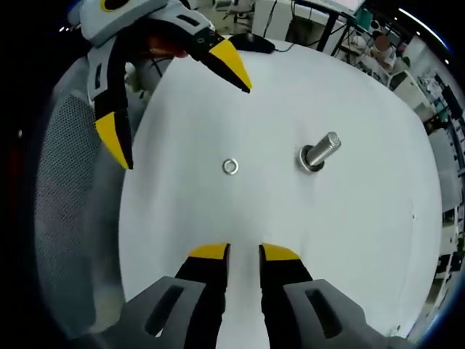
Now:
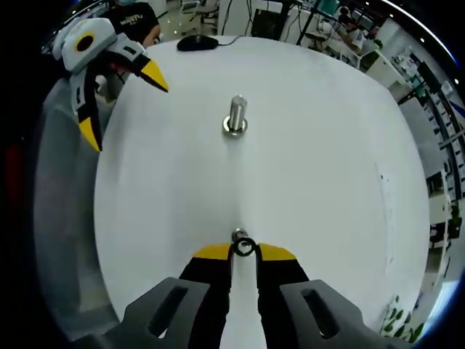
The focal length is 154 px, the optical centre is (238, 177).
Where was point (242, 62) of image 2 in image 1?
[304, 77]
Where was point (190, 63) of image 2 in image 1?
[247, 65]
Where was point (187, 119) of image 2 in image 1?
[251, 139]
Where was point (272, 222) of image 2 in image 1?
[329, 266]
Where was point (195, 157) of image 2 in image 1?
[263, 192]
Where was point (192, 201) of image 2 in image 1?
[256, 246]
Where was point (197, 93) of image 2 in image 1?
[261, 106]
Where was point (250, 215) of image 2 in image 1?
[312, 261]
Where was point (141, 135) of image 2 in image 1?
[188, 149]
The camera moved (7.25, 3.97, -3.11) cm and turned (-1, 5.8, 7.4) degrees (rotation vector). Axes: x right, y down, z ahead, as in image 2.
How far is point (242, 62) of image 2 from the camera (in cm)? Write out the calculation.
In image 1: (304, 77)
Lens distortion: too large to triangulate
Estimated depth: about 28.2 cm
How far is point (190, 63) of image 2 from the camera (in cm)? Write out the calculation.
In image 1: (247, 65)
Lens distortion: too large to triangulate
Estimated depth: about 26.7 cm
